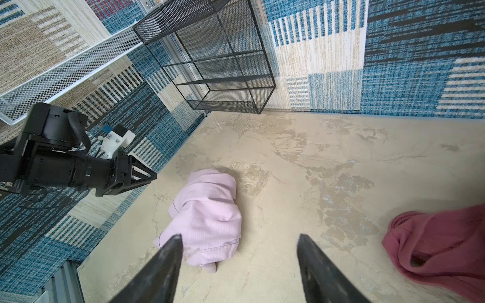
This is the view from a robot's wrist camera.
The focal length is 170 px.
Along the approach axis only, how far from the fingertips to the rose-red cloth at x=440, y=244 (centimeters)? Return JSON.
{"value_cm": 8.6}
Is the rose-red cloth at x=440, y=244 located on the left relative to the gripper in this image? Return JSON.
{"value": false}
